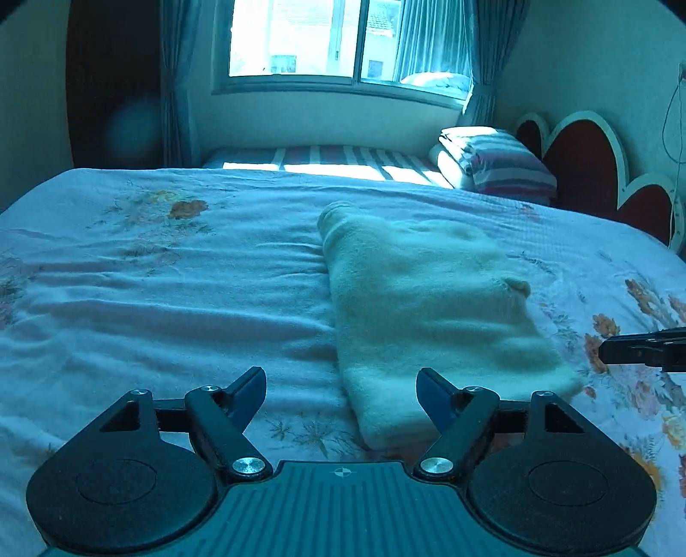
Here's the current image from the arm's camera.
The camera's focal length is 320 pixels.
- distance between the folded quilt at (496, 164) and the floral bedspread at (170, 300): 4.9 ft
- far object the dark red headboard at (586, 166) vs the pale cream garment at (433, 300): the dark red headboard
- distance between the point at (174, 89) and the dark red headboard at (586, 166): 7.6 ft
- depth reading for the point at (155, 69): 4.4 ft
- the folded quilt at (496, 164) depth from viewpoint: 4.3 ft
